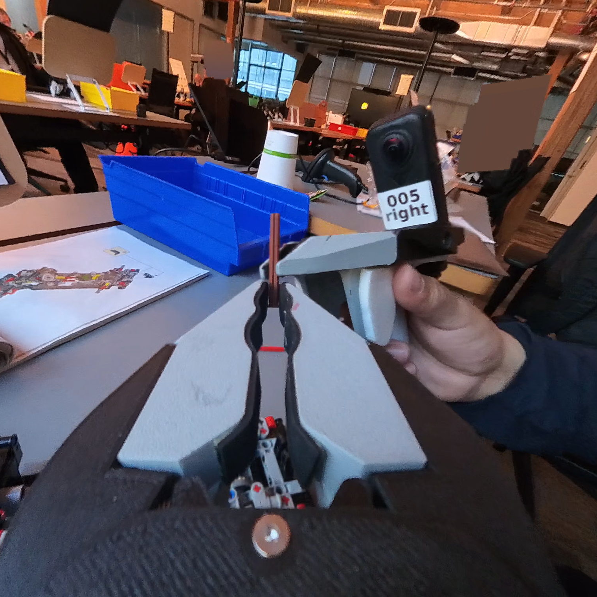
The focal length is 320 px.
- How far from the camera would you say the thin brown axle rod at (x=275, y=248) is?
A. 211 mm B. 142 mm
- B. 142 mm
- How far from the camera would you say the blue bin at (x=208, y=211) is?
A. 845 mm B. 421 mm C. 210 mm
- B. 421 mm
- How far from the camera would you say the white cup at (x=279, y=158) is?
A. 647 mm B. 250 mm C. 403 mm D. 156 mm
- A. 647 mm
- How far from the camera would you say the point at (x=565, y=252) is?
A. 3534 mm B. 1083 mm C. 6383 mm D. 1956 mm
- B. 1083 mm
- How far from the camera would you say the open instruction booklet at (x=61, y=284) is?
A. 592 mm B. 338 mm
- B. 338 mm
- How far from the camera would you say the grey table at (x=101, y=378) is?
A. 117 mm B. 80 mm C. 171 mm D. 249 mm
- D. 249 mm
